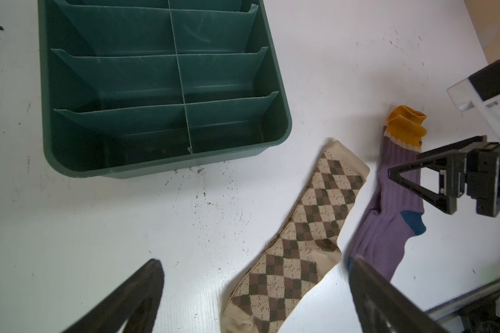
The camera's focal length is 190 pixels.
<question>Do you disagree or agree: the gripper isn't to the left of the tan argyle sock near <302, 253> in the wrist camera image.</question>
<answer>disagree</answer>
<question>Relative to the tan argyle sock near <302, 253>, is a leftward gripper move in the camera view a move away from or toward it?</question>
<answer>away from</answer>
